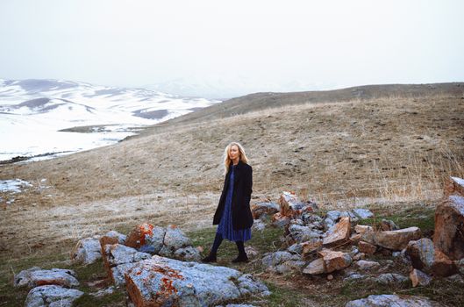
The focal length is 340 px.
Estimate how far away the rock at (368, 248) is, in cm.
577.0
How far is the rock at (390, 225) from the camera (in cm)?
660.5
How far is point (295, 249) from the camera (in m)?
6.574
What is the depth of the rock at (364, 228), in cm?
653.9
